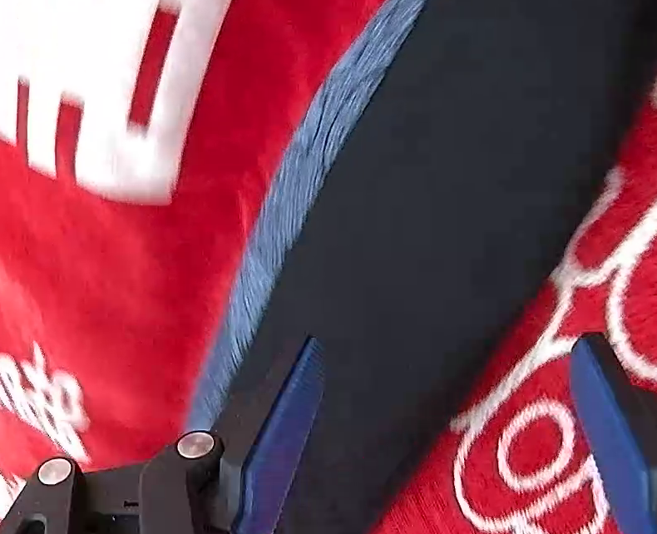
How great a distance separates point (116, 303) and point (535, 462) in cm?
29.1

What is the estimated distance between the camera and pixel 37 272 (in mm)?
328

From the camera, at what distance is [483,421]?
177 mm

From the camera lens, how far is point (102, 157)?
28.3cm

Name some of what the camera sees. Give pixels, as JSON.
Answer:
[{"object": "pants", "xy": [457, 146]}]

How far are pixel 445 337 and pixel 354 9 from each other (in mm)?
178

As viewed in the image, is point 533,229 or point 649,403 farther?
point 533,229

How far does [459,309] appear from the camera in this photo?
17.8 cm

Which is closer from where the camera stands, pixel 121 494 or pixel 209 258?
pixel 121 494

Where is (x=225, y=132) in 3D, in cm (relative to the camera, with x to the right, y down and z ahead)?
(-6.1, -7.5, 28.6)

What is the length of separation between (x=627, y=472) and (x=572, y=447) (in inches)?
3.16

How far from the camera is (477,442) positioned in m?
0.18

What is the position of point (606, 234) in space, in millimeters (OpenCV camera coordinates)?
(83, -9, 139)

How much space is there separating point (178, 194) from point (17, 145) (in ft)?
0.40

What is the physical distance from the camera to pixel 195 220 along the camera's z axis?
1.047ft

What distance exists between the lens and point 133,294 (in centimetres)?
34.3

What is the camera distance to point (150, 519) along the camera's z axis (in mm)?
66

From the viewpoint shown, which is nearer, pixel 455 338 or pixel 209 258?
pixel 455 338
